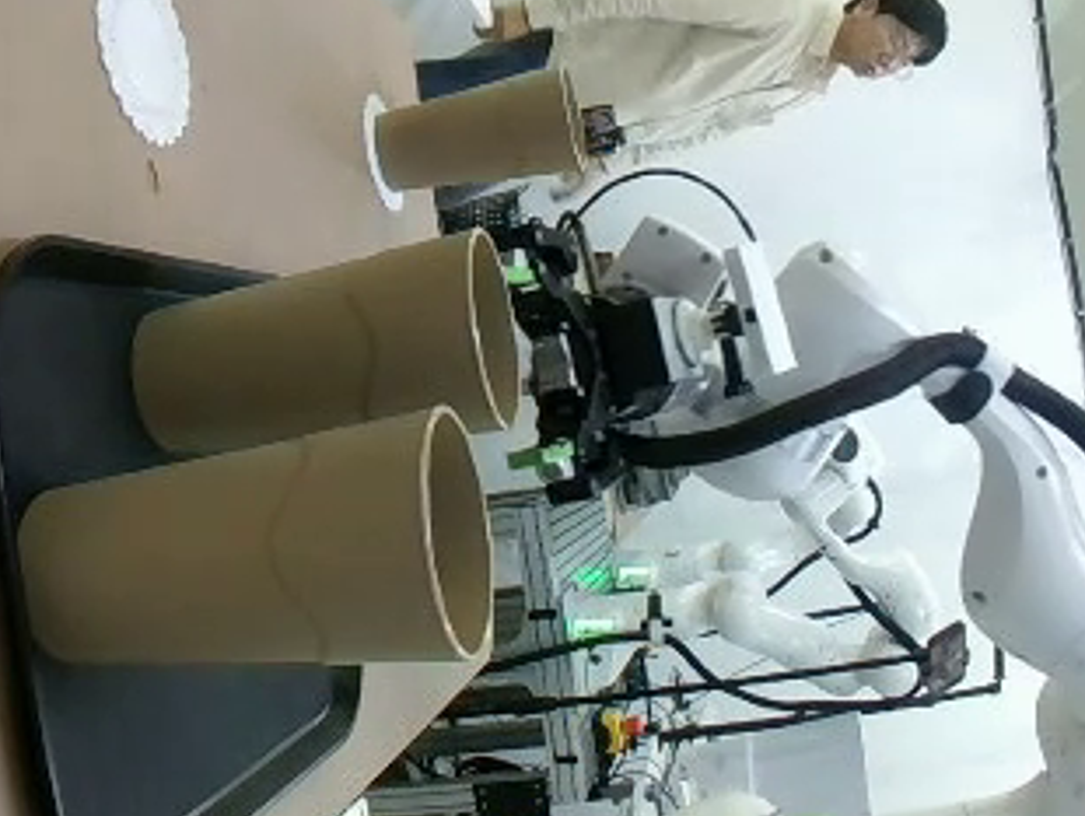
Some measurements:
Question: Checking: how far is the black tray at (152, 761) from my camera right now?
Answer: Around 20.0 in.

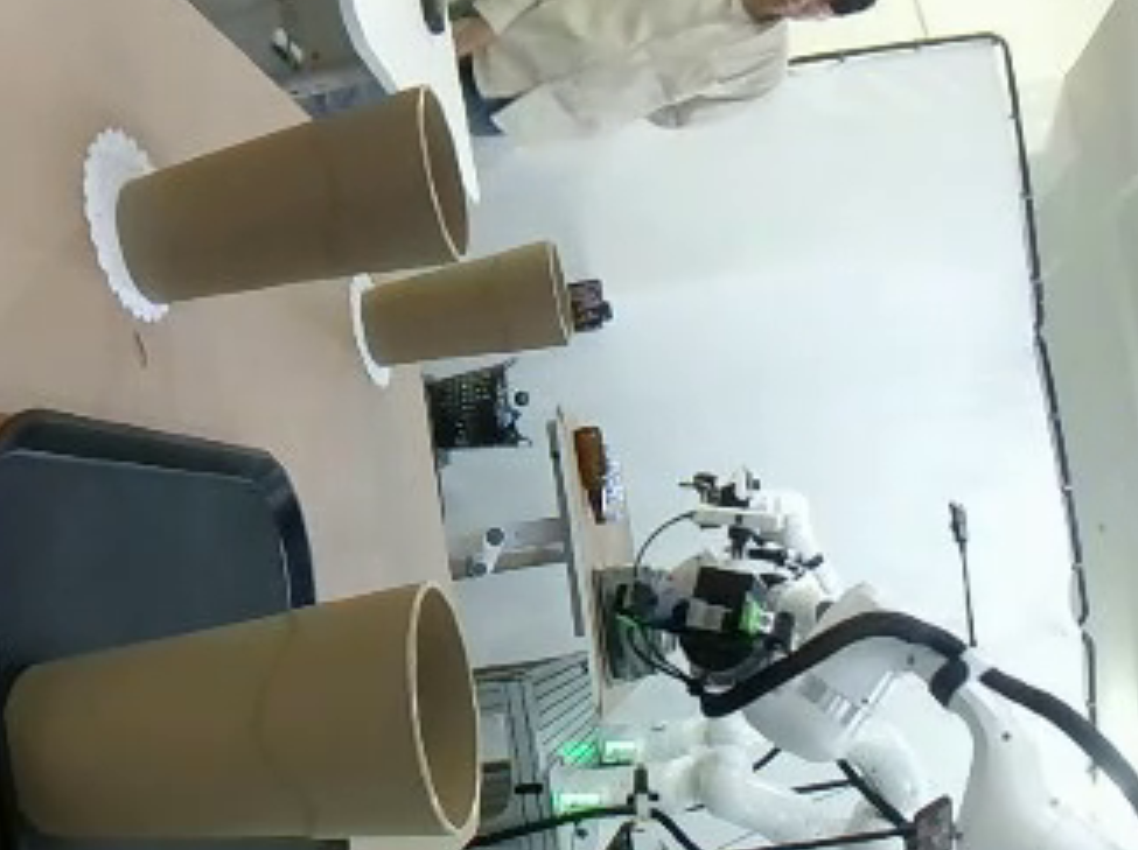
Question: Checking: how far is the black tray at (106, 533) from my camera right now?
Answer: Around 21.1 in.

